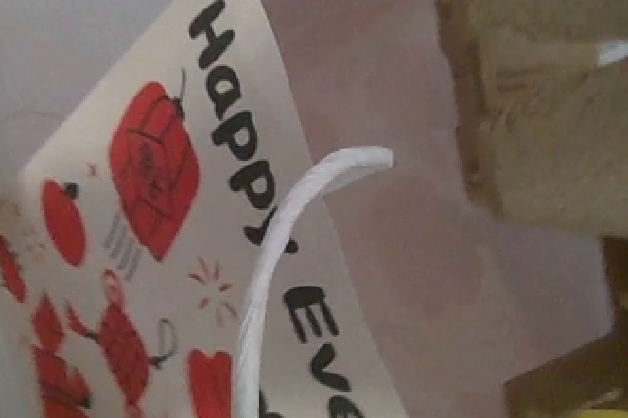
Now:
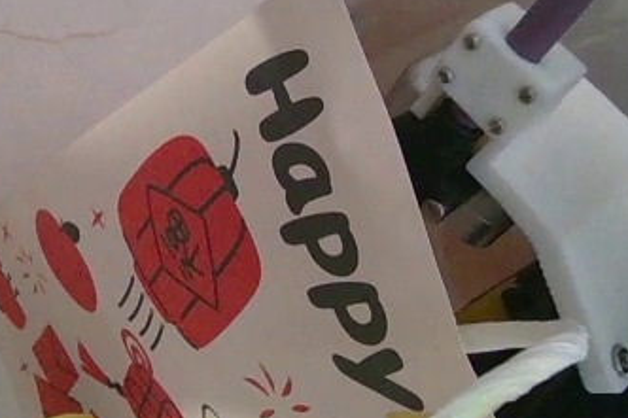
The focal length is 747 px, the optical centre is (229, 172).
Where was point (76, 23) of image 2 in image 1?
hidden
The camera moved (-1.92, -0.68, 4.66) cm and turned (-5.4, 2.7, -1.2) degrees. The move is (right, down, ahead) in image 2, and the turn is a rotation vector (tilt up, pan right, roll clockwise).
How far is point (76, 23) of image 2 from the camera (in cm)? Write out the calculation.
Match in image 1: hidden, so can't triangulate
Depth ≈ 39.5 cm
